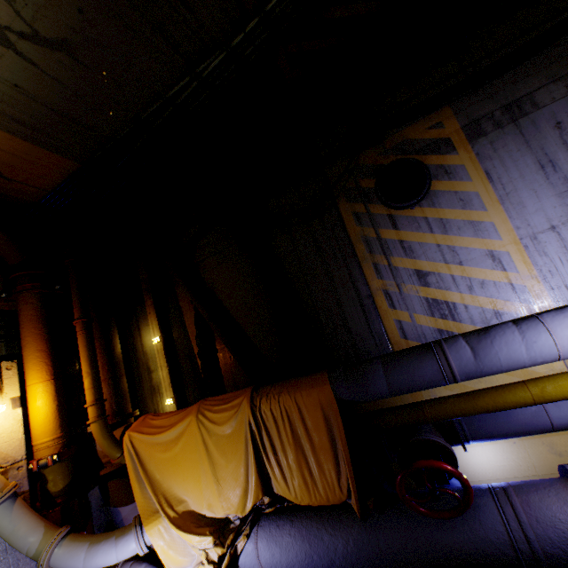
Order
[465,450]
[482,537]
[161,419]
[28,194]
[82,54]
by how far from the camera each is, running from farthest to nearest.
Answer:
[28,194] > [161,419] > [82,54] > [465,450] > [482,537]

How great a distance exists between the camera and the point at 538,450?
12.0 ft

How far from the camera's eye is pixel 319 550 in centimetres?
343

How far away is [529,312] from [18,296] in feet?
26.8

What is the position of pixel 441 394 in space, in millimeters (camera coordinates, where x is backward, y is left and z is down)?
(-4129, -2290, 1606)

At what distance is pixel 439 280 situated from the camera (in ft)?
13.9

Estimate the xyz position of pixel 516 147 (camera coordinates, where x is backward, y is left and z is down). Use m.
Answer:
(-3.98, -3.26, -1.91)

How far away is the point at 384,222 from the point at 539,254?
2.05 m

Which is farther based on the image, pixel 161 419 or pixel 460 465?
pixel 161 419

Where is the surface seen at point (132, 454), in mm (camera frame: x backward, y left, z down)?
(-4547, 2423, 2735)

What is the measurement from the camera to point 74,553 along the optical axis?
3719mm

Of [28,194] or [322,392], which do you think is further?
[28,194]

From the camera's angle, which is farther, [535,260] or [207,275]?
[207,275]

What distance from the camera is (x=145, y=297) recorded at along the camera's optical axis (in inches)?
265

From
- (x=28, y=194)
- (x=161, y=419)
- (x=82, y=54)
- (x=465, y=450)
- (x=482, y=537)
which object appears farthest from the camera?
(x=28, y=194)

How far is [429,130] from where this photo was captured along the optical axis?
445cm

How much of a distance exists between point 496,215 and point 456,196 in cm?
59

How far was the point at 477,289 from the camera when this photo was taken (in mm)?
4043

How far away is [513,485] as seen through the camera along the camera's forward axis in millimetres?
3025

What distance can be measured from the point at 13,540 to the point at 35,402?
5.93ft

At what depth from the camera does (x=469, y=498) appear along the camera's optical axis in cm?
283

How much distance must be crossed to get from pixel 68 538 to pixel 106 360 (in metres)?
2.66

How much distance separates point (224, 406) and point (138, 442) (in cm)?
168
